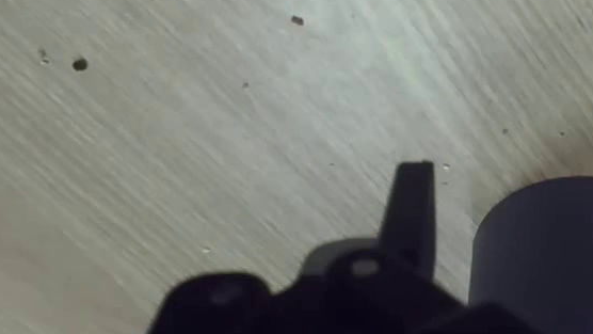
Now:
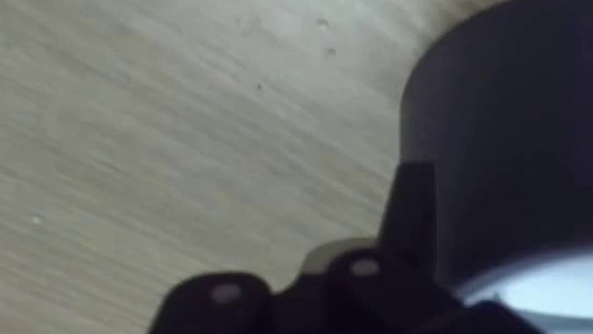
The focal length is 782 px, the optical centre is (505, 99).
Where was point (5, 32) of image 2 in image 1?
[248, 129]
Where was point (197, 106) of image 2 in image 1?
[346, 199]
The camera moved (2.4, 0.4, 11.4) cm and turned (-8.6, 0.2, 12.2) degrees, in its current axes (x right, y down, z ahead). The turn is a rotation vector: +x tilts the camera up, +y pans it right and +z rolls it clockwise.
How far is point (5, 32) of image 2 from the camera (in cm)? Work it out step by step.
Same point in image 1: (248, 129)
Lens distortion: small
With the camera's turn undone = (248, 129) rotated by (8.6, -0.2, -12.2) degrees = (245, 66)
Shift in x = 245 − 5 = 240 px
Pixels from centre = 245 − 505 = -260 px
Depth = (focal length × move right − pixels from centre × move ahead) / shift = (782 × 2.4 − (-260) × 11.4) / 240 = (1876.8 − (-2964)) / 240 = 4840.8 / 240 = 20.2 cm
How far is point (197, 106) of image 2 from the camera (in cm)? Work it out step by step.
Same point in image 1: (346, 199)
Lens distortion: small
With the camera's turn undone = (346, 199) rotated by (8.6, -0.2, -12.2) degrees = (357, 113)
Shift in x = 357 − 197 = 160 px
Pixels from centre = 357 − 505 = -148 px
Depth = (focal length × move right − pixels from centre × move ahead) / shift = (782 × 2.4 − (-148) × 11.4) / 160 = (1876.8 − (-1687.2)) / 160 = 3564 / 160 = 22.3 cm
